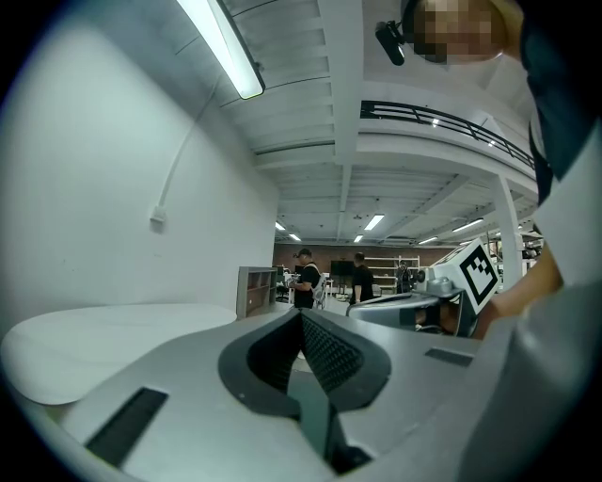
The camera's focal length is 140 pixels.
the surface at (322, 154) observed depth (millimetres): 1562
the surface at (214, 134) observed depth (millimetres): 1013
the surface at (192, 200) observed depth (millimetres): 930
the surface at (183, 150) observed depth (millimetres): 770
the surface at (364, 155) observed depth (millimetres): 1426
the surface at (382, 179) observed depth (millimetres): 2206
